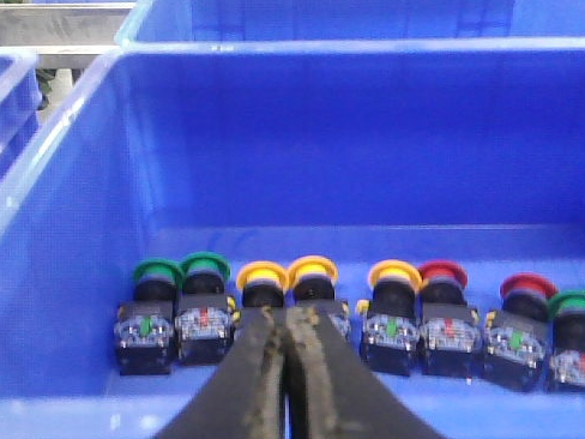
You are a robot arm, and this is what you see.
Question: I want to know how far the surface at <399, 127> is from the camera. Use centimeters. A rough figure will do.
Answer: From the lens, the surface at <399, 127> is about 45 centimeters away.

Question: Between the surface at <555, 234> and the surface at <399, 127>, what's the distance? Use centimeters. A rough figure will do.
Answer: The straight-line distance between the surface at <555, 234> and the surface at <399, 127> is 17 centimeters.

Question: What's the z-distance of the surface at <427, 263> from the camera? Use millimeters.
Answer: In camera coordinates, the surface at <427, 263> has a depth of 425 millimeters.

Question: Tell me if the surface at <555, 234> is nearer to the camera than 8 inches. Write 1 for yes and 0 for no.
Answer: 0

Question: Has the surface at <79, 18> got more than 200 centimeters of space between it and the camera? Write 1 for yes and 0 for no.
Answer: 0

